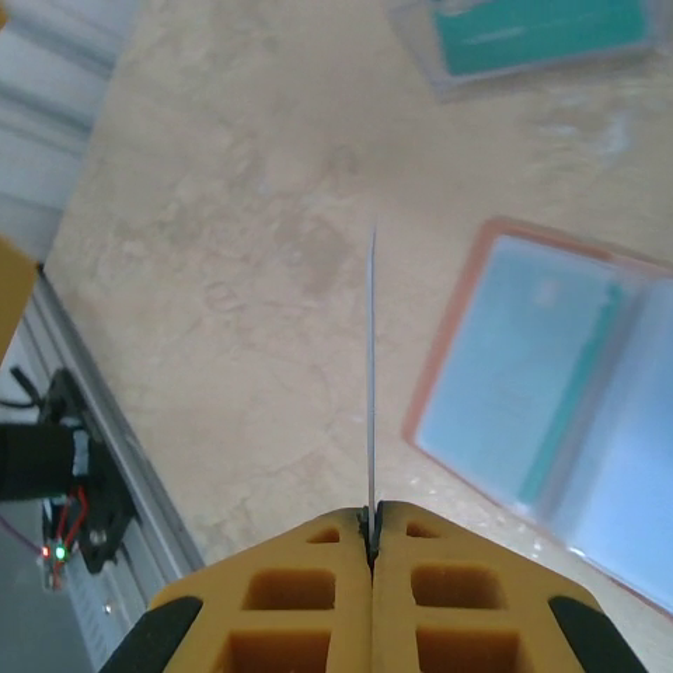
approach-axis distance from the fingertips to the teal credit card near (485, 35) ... 192 millimetres.
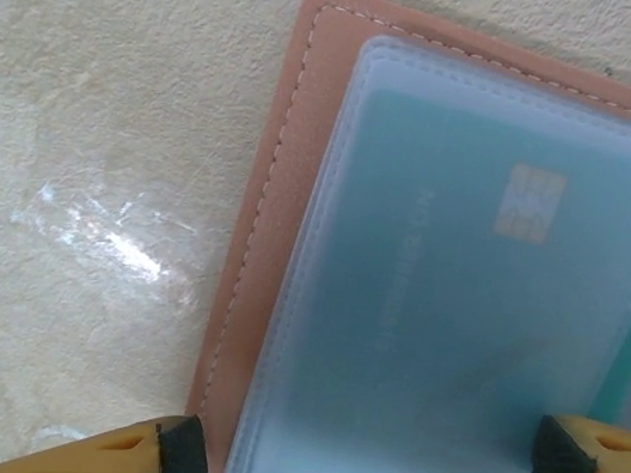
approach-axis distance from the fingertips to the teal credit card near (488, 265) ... 8 millimetres.
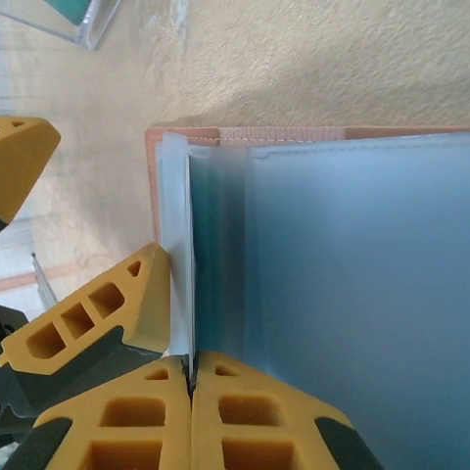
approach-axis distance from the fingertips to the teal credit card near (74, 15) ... 139 millimetres.
